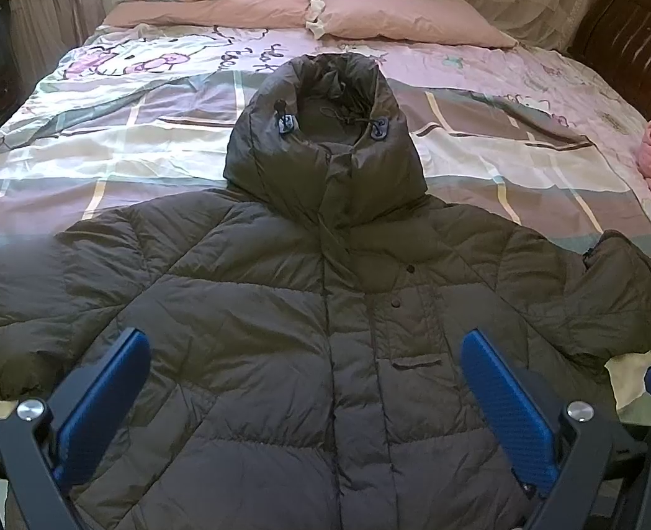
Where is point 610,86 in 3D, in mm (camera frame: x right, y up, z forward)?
(1219, 698, 1137)

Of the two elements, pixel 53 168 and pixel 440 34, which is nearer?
pixel 53 168

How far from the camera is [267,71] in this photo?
74.9 cm

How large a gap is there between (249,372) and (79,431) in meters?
0.283

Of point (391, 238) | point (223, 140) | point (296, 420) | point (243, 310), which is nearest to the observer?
point (296, 420)

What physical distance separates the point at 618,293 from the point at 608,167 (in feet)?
1.567

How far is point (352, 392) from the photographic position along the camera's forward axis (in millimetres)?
345

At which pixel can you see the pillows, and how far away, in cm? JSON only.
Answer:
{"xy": [404, 20], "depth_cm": 95.1}

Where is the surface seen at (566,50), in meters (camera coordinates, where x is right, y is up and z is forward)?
(1.143, 0.944, 1.299)

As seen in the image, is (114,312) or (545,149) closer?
(114,312)

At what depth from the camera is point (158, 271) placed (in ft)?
1.271

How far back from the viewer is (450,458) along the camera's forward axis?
0.975 ft

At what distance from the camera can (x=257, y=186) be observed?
18.17 inches

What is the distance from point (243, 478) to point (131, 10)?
1249 millimetres

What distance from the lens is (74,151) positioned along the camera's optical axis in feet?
1.693

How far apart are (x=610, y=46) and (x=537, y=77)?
681 mm

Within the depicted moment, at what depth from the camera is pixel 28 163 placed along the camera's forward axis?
48.7 cm

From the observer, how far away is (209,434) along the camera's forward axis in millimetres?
297

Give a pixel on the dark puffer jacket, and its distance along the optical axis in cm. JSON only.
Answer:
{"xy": [305, 337], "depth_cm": 37.4}
